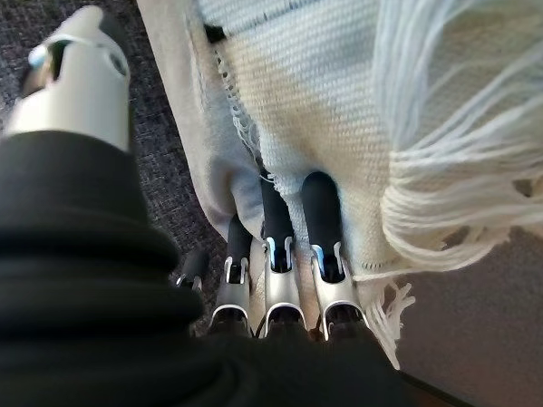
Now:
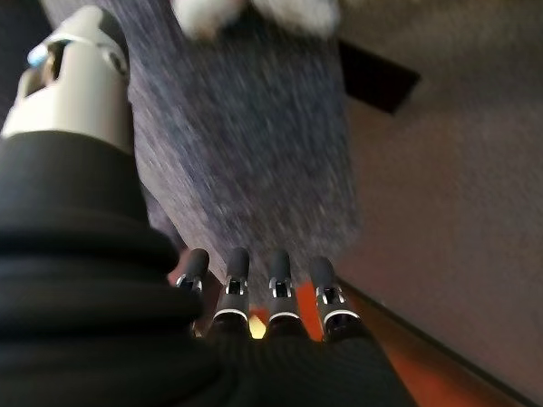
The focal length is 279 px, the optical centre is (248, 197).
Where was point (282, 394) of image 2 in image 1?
on the gripper
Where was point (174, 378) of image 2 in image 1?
on the gripper
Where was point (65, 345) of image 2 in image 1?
on the gripper
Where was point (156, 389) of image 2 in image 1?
on the gripper
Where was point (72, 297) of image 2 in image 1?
on the gripper
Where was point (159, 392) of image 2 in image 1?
on the gripper
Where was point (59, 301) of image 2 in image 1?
on the gripper
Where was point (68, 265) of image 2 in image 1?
on the gripper
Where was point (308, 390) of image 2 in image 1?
on the gripper
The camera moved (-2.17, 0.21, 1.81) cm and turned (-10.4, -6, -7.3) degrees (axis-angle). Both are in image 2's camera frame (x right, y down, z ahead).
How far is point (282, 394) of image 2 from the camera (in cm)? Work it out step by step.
Match in image 1: it moves with the camera, so can't triangulate
Depth ≈ 6.0 cm
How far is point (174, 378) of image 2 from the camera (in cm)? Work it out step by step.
Match in image 1: it moves with the camera, so can't triangulate
Depth ≈ 5.1 cm
